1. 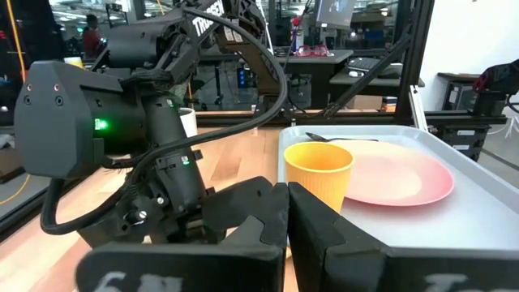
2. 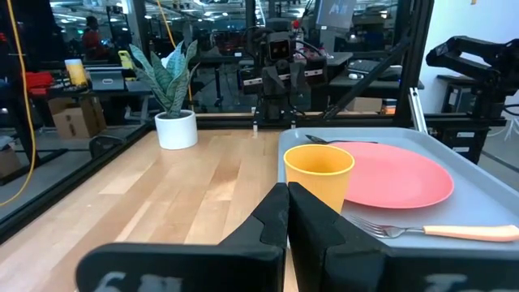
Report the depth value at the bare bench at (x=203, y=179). 0.479 m.
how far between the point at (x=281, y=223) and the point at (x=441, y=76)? 3.887 m.
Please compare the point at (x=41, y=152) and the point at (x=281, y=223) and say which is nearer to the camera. The point at (x=281, y=223).
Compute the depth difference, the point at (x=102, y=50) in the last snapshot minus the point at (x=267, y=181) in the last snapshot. 2.773 m.
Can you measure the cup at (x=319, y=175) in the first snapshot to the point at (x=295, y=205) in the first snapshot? 0.188 m.
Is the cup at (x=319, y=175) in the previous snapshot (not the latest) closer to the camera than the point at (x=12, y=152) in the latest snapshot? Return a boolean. True
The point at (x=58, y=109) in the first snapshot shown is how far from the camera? 0.160 m.
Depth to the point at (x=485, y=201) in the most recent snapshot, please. 0.392 m.
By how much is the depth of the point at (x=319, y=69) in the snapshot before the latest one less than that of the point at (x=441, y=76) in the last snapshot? 2.082 m.
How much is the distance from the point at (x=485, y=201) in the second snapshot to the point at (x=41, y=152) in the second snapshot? 3.275 m.
